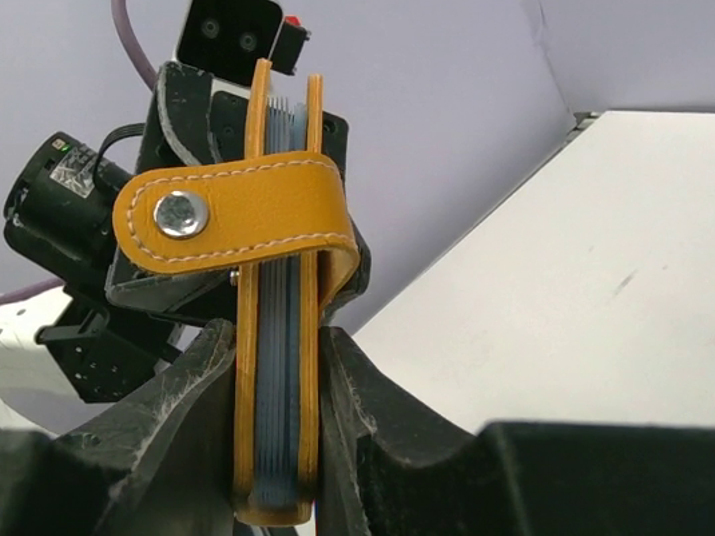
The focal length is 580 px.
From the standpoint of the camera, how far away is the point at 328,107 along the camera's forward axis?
31.11 inches

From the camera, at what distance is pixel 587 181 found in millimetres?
790

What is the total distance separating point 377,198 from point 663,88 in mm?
397

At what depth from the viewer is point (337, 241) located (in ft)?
0.371

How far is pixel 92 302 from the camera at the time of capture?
0.313 metres

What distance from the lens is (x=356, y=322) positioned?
87.4 centimetres

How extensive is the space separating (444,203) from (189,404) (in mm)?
843

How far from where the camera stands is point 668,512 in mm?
33

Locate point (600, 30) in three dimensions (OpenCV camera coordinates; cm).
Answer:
(32.1, -31.8, 80.9)

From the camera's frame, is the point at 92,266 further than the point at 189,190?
Yes

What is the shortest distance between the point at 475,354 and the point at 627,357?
159 millimetres

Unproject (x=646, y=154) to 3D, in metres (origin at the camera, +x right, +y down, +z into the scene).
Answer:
(0.357, -0.142, 0.764)

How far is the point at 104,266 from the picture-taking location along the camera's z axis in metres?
0.290

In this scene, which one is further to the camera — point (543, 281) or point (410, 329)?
point (410, 329)

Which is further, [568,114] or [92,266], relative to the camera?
[568,114]

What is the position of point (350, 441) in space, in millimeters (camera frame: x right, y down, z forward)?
(-1, 24, 82)

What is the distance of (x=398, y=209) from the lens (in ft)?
2.872

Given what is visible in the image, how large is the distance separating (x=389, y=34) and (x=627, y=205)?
37.9cm

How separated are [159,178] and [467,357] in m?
0.594

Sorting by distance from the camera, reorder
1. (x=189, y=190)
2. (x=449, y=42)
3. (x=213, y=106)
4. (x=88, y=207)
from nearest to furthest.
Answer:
(x=189, y=190), (x=213, y=106), (x=88, y=207), (x=449, y=42)

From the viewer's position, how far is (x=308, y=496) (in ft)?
0.353

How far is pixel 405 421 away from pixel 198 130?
157 mm

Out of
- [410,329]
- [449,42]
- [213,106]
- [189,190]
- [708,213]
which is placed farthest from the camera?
[449,42]
